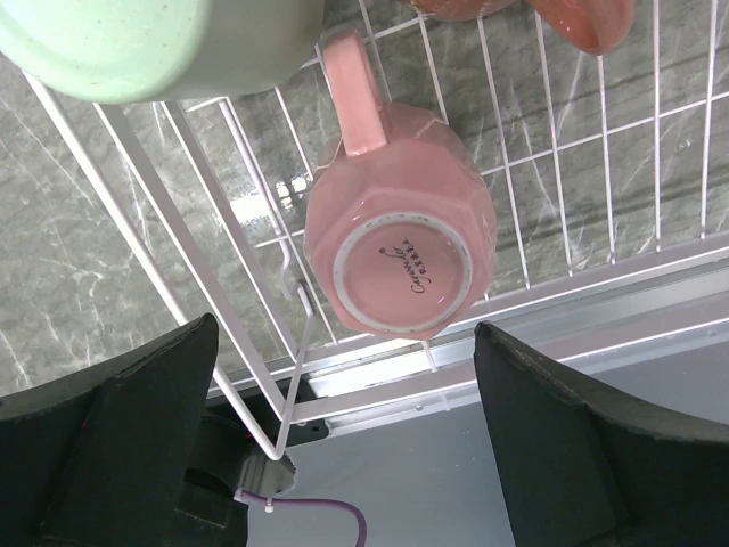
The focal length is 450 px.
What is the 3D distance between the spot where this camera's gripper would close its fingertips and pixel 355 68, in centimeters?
9.5

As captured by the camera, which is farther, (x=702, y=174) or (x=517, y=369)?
(x=702, y=174)

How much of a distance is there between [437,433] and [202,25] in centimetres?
38.5

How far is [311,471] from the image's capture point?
17.38 inches

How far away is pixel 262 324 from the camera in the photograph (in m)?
0.36

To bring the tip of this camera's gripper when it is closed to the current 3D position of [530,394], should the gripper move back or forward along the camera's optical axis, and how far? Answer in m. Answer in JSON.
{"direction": "back", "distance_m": 0.050}

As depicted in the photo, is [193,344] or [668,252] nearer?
[193,344]

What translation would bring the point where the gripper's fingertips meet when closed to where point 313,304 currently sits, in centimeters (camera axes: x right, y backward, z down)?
(-3.2, -19.7, 0.4)

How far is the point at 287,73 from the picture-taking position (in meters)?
0.21

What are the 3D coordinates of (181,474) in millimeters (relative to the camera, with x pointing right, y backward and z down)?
(-50, -123, 55)

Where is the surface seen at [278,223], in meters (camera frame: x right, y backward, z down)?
(-0.059, -0.314, -0.037)

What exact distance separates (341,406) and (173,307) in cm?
12.0

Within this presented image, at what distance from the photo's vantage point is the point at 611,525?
0.07 meters

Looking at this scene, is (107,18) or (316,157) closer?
(107,18)

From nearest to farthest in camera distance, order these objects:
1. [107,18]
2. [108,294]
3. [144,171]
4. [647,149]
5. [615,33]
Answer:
[107,18]
[615,33]
[144,171]
[647,149]
[108,294]

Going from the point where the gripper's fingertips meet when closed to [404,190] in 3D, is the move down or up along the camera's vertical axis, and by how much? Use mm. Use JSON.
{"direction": "up", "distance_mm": 45}

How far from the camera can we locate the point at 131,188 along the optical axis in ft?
1.00

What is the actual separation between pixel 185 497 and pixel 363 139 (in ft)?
0.89

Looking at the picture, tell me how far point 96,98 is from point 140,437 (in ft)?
0.28

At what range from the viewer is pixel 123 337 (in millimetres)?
368

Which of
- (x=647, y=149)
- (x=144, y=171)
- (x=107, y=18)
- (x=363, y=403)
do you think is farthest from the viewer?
(x=647, y=149)

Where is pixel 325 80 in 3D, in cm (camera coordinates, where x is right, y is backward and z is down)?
(-2.3, -26.8, -11.8)

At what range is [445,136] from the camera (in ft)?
0.63

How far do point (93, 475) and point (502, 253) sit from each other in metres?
0.29

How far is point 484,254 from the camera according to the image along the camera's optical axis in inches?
5.98

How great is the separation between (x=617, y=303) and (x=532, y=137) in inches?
5.90

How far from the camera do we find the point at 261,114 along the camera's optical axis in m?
0.28
